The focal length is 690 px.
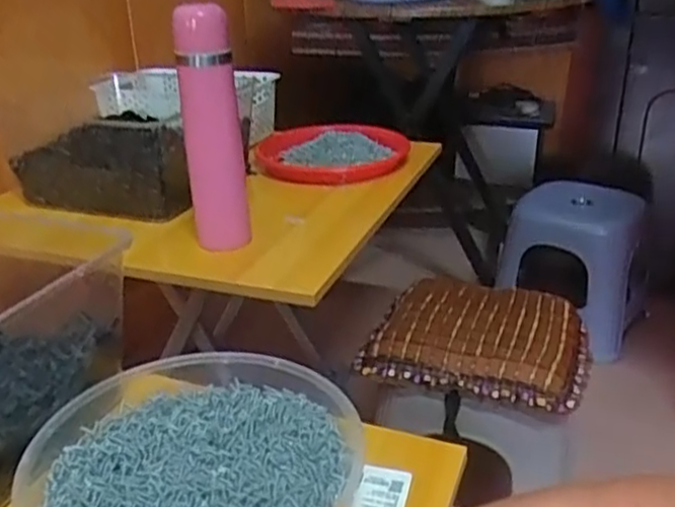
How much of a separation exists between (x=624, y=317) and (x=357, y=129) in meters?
0.772

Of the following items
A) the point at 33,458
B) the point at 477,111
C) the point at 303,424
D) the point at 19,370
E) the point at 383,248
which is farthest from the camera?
the point at 477,111

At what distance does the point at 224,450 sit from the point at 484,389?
489mm

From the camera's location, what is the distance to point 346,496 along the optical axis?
46.9cm

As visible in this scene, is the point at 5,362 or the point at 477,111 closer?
the point at 5,362

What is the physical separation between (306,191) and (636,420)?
83.1 centimetres

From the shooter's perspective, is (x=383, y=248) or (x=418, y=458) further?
(x=383, y=248)

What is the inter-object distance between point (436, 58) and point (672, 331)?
0.976 m

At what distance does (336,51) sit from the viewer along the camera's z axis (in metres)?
1.941

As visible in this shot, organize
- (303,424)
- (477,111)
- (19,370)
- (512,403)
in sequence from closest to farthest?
(303,424) → (19,370) → (512,403) → (477,111)

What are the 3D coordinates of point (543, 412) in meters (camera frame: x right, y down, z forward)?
(0.267, 0.206, 0.892)

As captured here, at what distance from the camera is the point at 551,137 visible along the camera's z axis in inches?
97.82

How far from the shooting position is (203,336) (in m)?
1.134

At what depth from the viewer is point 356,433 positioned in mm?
502

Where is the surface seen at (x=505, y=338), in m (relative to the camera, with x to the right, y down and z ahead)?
(0.243, 0.123, 0.998)

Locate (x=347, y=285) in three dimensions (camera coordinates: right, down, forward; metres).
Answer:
(0.026, 0.087, 1.873)

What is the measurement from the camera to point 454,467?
531 mm

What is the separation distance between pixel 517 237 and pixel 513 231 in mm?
24

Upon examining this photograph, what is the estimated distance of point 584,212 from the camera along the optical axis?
1.509 meters

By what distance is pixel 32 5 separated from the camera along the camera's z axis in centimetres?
140.8

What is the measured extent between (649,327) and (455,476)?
1191mm

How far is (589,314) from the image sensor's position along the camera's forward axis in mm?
1499
